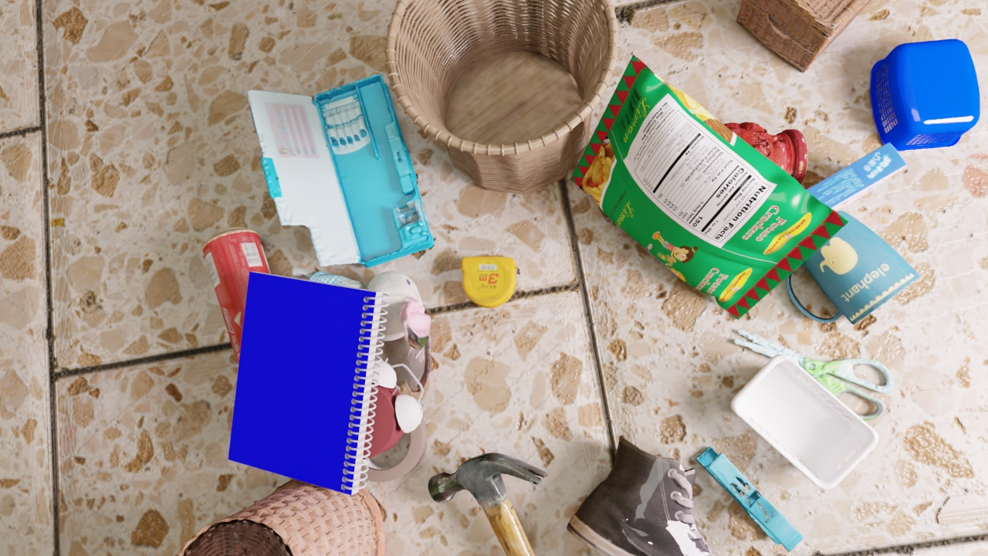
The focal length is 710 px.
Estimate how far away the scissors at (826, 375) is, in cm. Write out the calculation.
Edge pixels: (734, 331), (880, 415)
Real size parallel to the image plane ≈ 18.5 cm
Size in the image = √((880 − 734)² + (415 − 331)²) = 168 px
Depth = focal length × real size / size in the image = 710 × 18.5 / 168 = 78.2 cm
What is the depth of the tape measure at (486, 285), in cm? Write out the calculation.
Edge pixels: (462, 281), (516, 281)
Real size parallel to the image plane ≈ 6.3 cm
Size in the image = 516 − 462 = 54 px
Depth = focal length × real size / size in the image = 710 × 6.3 / 54 = 82.8 cm
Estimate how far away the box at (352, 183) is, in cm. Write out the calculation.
Edge pixels: (320, 93), (368, 267)
Real size parallel to the image plane ≈ 21.6 cm
Size in the image = √((368 − 320)² + (267 − 93)²) = 180 px
Depth = focal length × real size / size in the image = 710 × 21.6 / 180 = 85.2 cm
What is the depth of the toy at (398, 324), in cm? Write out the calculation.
Edge pixels: (300, 269), (421, 391)
Real size parallel to the image plane ≈ 19.8 cm
Size in the image = √((421 − 300)² + (391 − 269)²) = 172 px
Depth = focal length × real size / size in the image = 710 × 19.8 / 172 = 81.7 cm
